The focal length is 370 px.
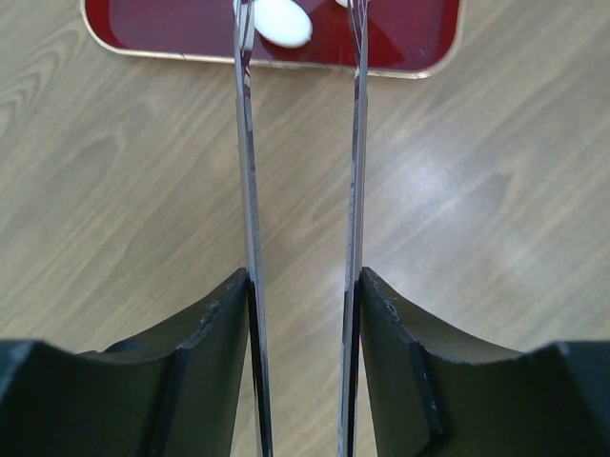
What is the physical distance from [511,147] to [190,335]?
0.828 feet

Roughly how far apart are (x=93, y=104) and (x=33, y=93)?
4.4 centimetres

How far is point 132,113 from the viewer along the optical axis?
26.1 cm

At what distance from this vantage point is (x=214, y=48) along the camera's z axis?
253 mm

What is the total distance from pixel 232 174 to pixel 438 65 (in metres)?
0.15

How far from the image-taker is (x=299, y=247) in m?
0.27

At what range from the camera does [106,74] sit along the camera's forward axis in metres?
0.26

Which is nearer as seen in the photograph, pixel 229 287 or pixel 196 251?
pixel 229 287

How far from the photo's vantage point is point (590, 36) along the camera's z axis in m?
0.25

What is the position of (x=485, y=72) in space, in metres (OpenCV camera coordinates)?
(0.121, -0.105, 0.250)

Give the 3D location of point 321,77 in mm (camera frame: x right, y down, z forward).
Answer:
(10, -103, 254)

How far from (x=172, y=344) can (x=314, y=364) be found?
21.4cm

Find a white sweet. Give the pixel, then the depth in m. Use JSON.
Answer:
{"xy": [282, 21], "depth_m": 0.233}

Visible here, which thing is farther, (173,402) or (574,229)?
(574,229)

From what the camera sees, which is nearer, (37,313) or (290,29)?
(290,29)

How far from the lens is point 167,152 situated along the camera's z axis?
263mm

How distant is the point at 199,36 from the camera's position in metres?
0.25

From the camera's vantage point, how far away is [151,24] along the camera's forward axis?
253 mm
